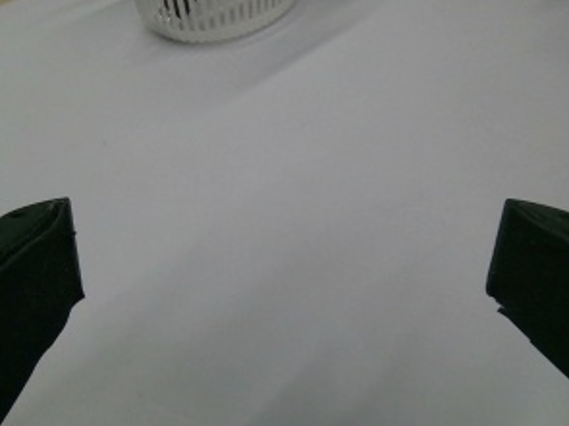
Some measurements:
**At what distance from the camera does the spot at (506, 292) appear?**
It's 9.1cm away.

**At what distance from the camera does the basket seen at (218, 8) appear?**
It's 26.8cm away.

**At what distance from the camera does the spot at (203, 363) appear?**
It's 15.1cm away.

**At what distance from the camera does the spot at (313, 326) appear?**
It's 16.1cm away.

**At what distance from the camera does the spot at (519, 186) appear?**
It's 20.5cm away.

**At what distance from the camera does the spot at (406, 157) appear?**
It's 21.8cm away.

